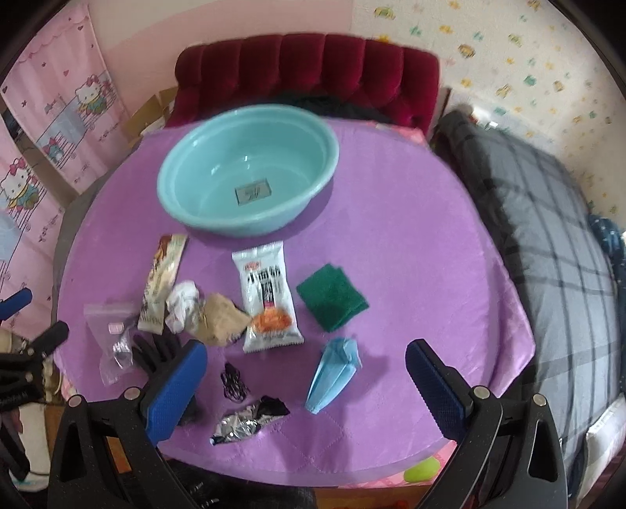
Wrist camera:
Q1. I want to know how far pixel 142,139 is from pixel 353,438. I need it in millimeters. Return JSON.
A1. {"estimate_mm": 771}

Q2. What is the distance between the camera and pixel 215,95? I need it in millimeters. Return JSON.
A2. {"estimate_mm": 839}

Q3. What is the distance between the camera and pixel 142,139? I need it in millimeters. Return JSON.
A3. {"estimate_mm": 453}

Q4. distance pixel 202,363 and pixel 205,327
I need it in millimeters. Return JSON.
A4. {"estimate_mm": 165}

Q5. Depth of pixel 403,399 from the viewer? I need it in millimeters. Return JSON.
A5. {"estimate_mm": 250}

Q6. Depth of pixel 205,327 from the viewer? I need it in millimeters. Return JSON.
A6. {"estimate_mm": 253}

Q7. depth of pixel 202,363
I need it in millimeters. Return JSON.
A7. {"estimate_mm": 103}

